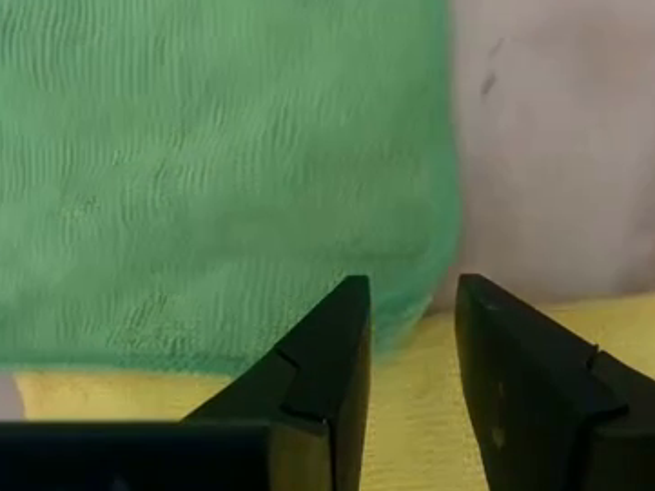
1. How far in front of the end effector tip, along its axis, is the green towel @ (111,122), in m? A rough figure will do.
0.04m.
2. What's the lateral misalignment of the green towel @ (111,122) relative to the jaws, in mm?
Left 67mm.
